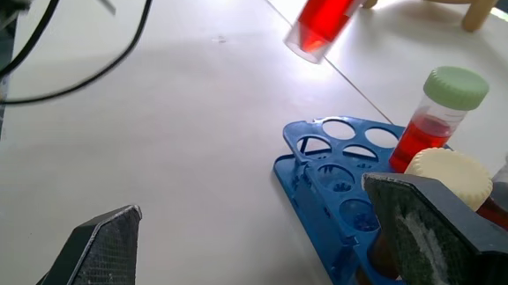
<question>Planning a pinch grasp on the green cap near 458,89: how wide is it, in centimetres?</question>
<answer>3.3 centimetres</answer>
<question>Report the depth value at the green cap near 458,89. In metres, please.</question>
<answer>0.201 metres</answer>
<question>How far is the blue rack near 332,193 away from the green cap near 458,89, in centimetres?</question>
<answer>9.7 centimetres</answer>
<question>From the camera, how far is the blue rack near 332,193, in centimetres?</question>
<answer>24.7 centimetres</answer>
